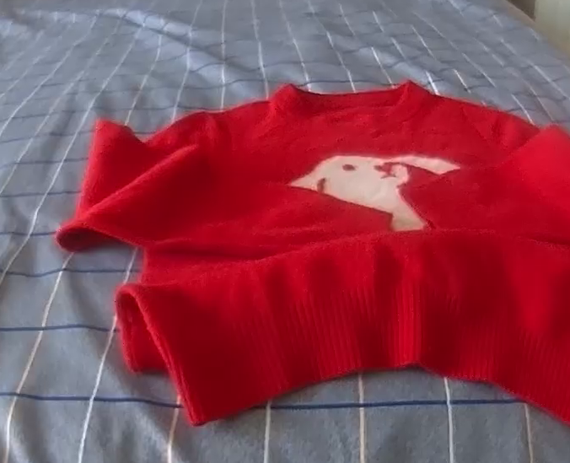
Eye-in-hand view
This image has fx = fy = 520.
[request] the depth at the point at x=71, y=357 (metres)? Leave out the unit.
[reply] 0.284
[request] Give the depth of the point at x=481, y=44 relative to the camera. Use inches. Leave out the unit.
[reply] 28.7
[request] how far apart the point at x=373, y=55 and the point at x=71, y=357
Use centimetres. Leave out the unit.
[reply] 52.8
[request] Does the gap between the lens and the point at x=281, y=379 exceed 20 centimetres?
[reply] Yep
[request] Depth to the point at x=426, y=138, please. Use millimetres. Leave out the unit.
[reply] 477
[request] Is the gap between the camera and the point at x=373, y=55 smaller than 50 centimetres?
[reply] Nope
